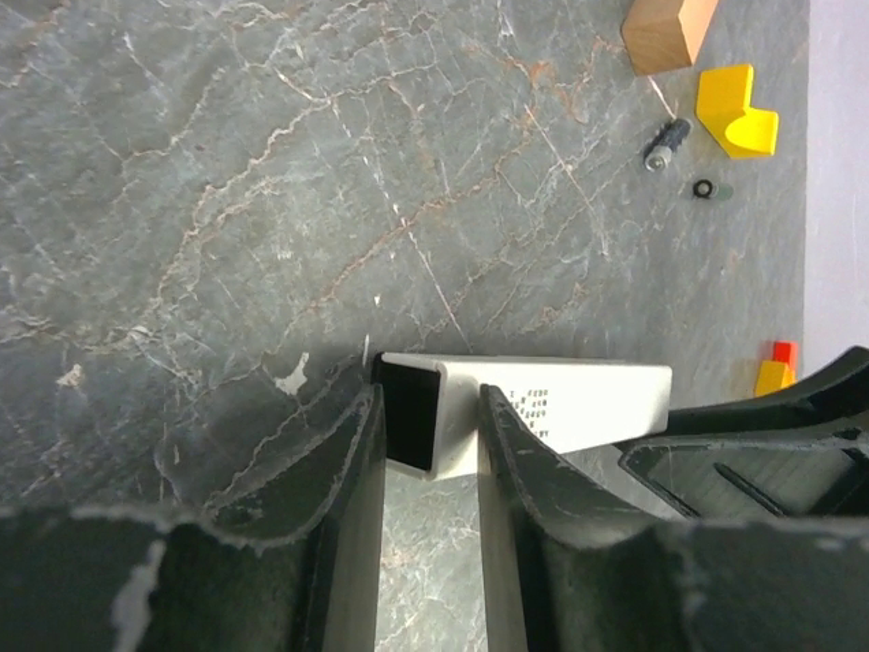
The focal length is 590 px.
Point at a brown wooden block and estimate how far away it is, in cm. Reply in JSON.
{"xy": [681, 30], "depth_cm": 23.3}
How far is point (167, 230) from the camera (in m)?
0.111
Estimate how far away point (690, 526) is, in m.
0.034
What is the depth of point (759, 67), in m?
0.408
